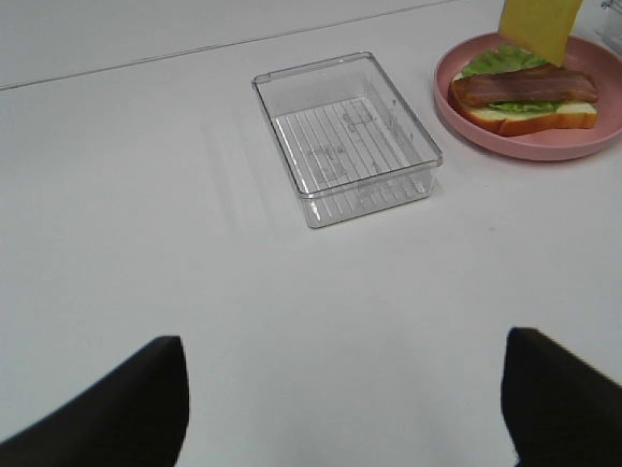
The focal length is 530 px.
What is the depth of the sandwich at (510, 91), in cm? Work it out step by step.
Physical size ≈ 14.8 cm
Edge pixels: (460, 72), (595, 123)
Apparent size = √((595 − 460)² + (123 − 72)²) = 144 px
Distance = focal length × physical size ÷ apparent size = 530 × 14.8 ÷ 144 = 54.5 cm
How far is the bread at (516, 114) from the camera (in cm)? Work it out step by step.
Physical size ≈ 14.6 cm
Edge pixels: (450, 104), (593, 126)
Apparent size = √((593 − 450)² + (126 − 104)²) = 145 px
Distance = focal length × physical size ÷ apparent size = 530 × 14.6 ÷ 145 = 53.4 cm
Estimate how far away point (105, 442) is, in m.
0.08
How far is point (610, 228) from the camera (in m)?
0.46
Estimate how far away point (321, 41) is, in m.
0.69
